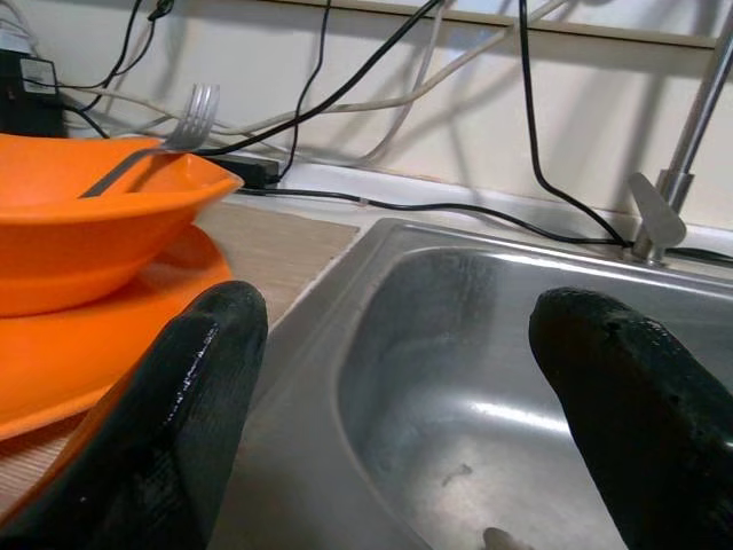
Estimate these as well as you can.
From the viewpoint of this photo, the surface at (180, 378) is 6 cm away.
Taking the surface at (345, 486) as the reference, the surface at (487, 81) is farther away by 36 cm.
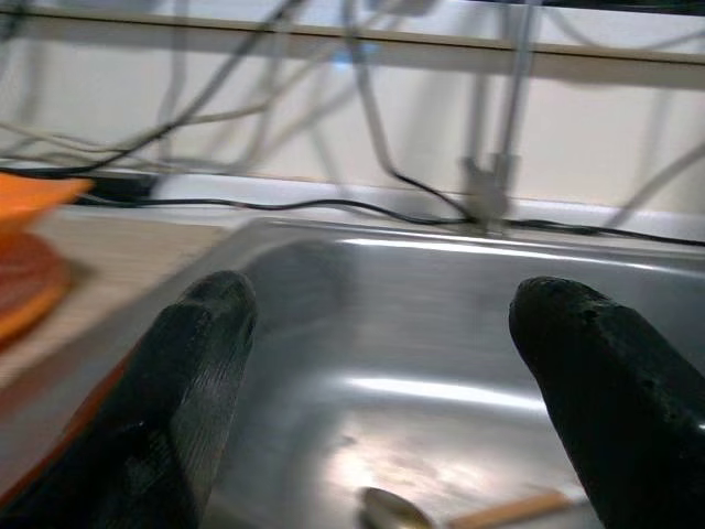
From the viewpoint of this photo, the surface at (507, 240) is 48 cm away.
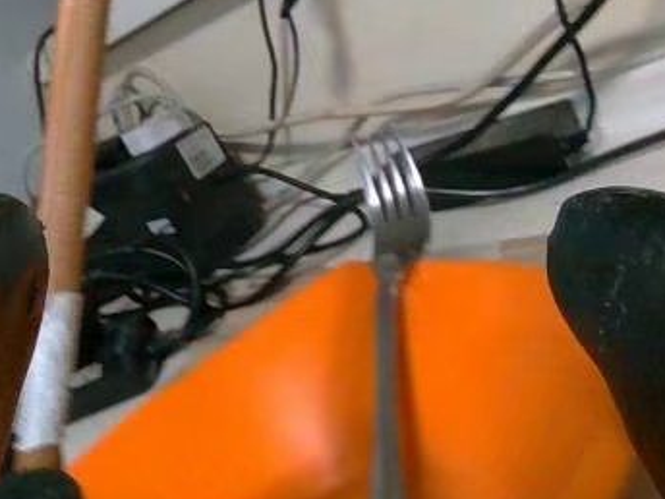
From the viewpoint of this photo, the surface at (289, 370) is 31 cm away.
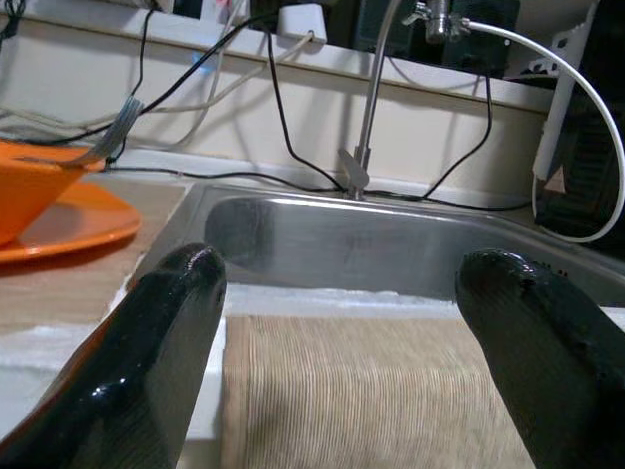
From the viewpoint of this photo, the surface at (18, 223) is 25 cm away.
